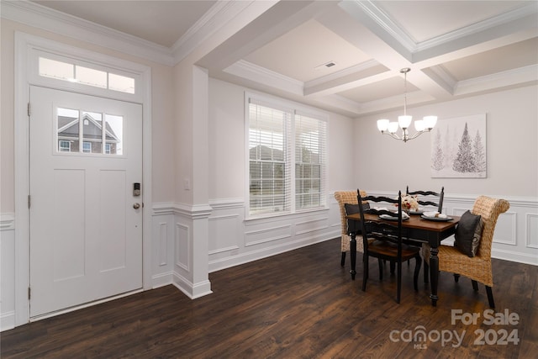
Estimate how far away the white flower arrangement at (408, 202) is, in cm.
321.7
